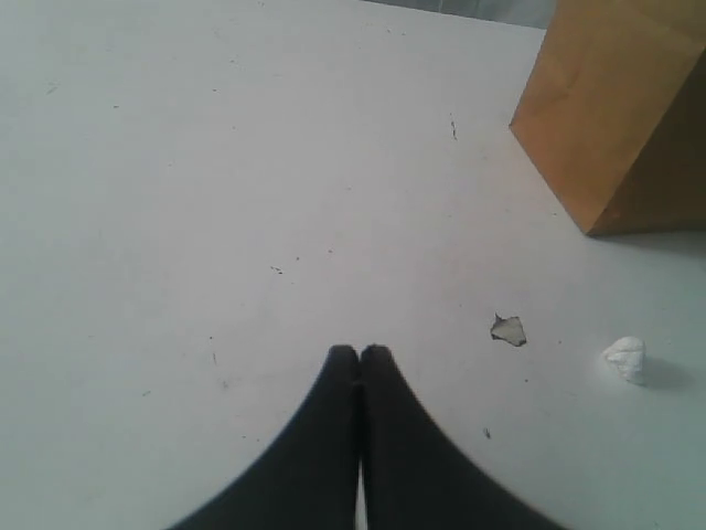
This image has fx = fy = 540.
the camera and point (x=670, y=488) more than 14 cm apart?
Yes.
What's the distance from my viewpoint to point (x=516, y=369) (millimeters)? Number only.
293
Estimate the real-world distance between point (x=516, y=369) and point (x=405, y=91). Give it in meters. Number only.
0.307
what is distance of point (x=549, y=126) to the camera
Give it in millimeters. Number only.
416
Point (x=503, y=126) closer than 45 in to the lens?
Yes.
